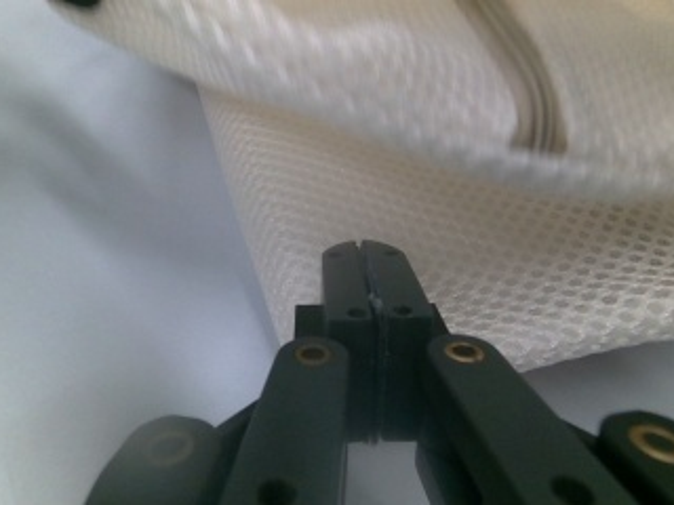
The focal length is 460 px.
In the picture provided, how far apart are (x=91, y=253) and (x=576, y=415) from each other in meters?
0.155

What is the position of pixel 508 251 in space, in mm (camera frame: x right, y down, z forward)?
(46, 0, 126)

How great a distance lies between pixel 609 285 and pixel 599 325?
15mm

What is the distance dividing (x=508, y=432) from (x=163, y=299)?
121 mm

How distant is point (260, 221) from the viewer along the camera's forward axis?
0.475 ft

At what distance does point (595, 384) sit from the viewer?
0.109 meters

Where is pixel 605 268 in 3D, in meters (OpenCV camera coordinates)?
(0.067, 0.004, 0.117)

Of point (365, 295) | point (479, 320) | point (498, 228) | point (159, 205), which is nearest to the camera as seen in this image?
point (365, 295)

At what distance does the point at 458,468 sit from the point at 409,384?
17 millimetres

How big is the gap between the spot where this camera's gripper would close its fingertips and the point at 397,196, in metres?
0.043

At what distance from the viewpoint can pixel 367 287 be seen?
90 mm

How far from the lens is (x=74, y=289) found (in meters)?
0.150

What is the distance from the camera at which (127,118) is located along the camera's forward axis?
0.645ft

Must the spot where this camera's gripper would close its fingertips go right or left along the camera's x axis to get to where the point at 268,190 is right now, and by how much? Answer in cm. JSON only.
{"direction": "left", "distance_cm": 2.7}

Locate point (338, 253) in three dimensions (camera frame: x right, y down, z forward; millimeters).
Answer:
(0, 0, 108)

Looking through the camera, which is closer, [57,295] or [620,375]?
[620,375]

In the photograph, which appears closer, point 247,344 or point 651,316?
point 651,316

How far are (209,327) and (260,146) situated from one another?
65mm

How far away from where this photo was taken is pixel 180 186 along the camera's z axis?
174 mm

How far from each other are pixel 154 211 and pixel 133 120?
0.180 feet

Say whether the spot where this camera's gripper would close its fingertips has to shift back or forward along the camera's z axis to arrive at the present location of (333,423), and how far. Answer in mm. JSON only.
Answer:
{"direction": "back", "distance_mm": 57}

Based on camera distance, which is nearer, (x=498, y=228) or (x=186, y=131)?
(x=498, y=228)

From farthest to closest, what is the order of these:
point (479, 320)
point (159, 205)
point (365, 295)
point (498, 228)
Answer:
point (159, 205)
point (498, 228)
point (479, 320)
point (365, 295)

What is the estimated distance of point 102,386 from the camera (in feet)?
0.432

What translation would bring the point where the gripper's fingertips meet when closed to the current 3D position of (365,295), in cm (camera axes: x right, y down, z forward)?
(0.1, 0.2, -2.7)

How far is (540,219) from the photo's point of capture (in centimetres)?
13.6

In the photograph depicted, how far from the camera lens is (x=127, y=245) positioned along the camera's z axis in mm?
160
